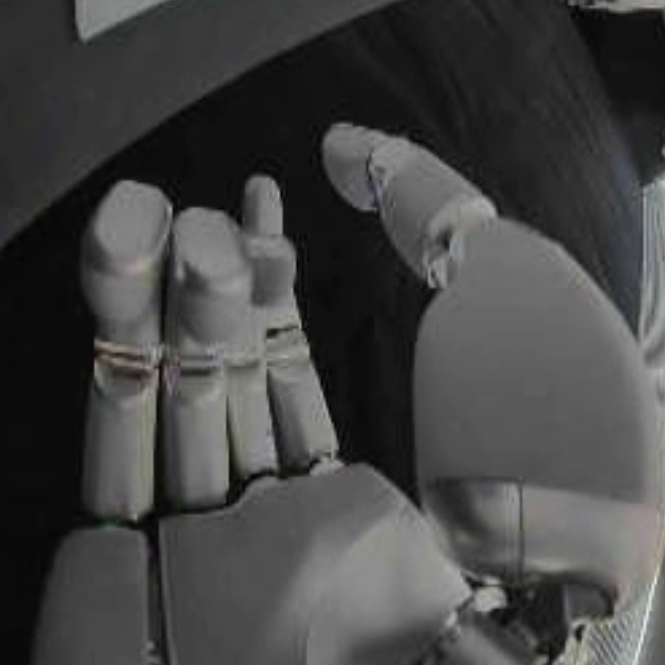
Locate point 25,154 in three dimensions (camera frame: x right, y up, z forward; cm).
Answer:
(-17.6, 7.2, 15.1)

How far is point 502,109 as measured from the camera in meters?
1.190

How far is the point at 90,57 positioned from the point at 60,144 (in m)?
0.056

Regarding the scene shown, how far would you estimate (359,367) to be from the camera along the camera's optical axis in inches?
25.97

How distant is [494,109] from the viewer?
45.60 inches

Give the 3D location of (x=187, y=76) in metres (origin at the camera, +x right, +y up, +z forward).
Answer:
(-0.111, 0.149, 0.228)

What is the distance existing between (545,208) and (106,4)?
5.047 ft

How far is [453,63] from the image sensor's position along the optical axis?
41.85 inches

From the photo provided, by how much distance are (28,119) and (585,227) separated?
6.342ft

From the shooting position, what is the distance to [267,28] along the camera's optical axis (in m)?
0.256

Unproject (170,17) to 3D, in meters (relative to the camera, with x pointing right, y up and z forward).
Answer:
(-0.097, 0.143, 0.164)

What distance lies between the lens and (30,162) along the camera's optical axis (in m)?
0.159

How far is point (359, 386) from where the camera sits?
2.178ft

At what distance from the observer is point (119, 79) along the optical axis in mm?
174

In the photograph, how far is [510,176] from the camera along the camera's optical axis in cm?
116.1
